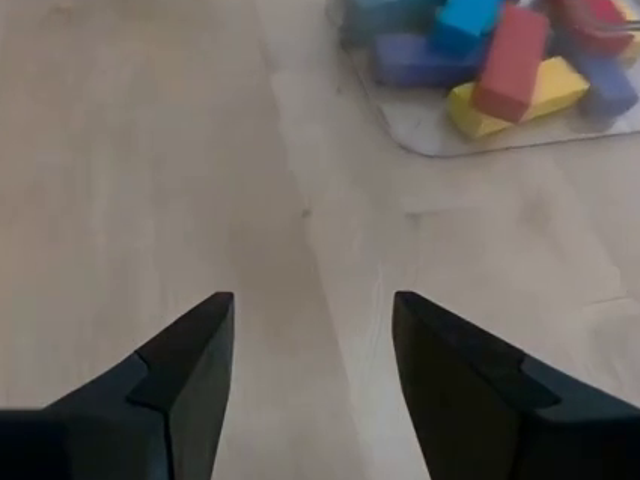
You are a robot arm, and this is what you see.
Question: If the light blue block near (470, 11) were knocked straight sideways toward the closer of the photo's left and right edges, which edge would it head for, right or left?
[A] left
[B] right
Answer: [B] right

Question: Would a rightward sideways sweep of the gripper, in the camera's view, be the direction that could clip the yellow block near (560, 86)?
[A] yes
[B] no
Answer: [A] yes

